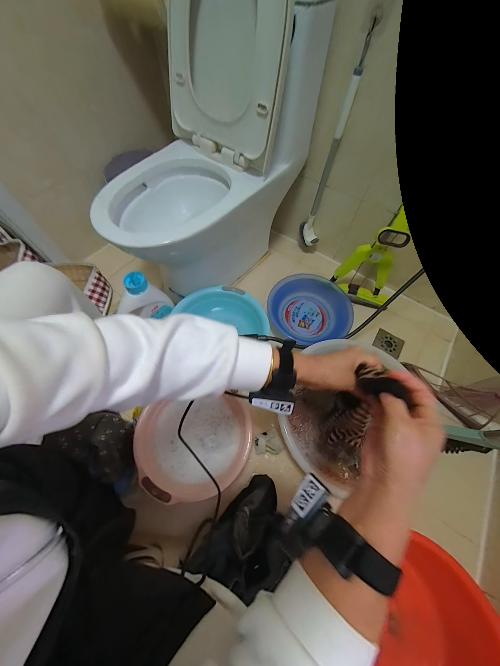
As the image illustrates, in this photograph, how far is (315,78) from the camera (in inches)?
23.62

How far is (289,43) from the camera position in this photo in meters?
0.484

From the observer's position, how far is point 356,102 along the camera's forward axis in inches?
24.76

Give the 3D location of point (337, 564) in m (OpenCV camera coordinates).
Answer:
(0.076, 0.203, 0.204)

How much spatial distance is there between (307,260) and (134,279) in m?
0.694

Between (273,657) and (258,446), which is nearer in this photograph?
(273,657)

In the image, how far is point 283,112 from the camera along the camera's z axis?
57.5 cm

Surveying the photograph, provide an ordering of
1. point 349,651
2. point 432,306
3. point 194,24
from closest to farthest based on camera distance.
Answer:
point 349,651, point 194,24, point 432,306

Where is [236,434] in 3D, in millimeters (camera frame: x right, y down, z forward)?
(-39, 285, 655)

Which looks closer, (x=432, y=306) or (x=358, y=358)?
(x=358, y=358)

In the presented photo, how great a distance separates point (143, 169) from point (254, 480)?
917 millimetres

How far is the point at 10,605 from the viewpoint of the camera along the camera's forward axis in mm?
169

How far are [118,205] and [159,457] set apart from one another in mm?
688

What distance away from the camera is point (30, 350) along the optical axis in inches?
6.67

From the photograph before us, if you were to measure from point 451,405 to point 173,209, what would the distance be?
3.438 feet

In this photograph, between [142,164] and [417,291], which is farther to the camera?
[417,291]

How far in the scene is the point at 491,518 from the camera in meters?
0.609

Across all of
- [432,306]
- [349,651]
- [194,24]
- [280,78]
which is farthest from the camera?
[432,306]

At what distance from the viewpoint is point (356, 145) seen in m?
0.710

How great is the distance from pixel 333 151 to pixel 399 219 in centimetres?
31.3

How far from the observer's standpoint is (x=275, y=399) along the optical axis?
0.340 m

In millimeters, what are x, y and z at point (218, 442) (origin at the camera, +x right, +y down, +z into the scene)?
(-86, 303, 648)

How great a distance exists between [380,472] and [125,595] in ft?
1.096
